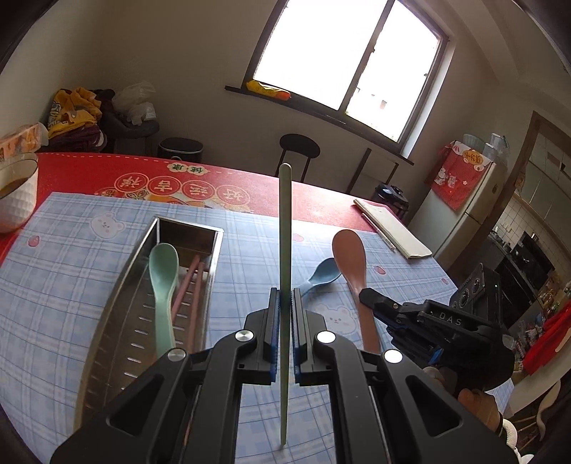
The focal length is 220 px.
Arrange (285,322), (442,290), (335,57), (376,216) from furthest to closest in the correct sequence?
(335,57), (376,216), (442,290), (285,322)

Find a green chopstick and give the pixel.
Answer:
(285, 228)

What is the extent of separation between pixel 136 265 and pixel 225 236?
0.153m

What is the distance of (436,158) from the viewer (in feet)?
5.099

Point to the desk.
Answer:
[70,250]

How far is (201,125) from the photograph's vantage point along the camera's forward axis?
102.1 centimetres

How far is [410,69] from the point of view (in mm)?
1168

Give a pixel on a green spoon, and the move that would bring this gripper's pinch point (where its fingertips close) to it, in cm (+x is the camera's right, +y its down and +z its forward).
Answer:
(162, 278), offset (-13.1, 0.9, 7.9)

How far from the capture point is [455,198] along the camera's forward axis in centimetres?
136.9

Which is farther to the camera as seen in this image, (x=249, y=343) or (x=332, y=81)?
(x=332, y=81)

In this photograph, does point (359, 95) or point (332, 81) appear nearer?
point (332, 81)

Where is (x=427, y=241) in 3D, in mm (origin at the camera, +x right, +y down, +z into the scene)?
(1245, 35, 1625)

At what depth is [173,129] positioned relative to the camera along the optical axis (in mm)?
976

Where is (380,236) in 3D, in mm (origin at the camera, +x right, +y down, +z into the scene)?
(253, -4, 535)

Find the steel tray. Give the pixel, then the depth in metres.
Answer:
(117, 286), 0.156 metres

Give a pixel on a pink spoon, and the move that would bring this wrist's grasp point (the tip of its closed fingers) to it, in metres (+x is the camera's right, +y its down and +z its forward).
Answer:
(352, 256), offset (0.078, -0.013, 0.111)

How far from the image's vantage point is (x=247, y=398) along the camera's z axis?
0.160 meters

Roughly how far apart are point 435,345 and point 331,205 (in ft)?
1.507

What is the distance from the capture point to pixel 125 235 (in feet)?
0.825

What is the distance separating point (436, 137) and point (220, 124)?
68.67 inches

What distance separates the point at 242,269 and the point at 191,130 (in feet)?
3.472

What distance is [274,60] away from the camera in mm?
1000
